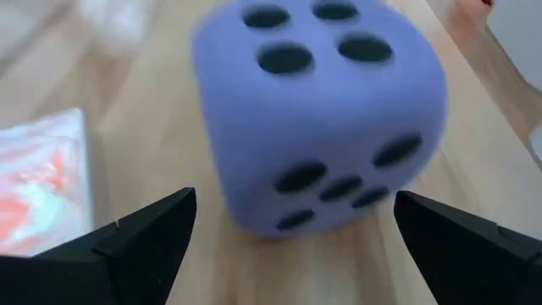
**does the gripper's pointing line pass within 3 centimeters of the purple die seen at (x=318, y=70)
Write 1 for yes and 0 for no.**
0

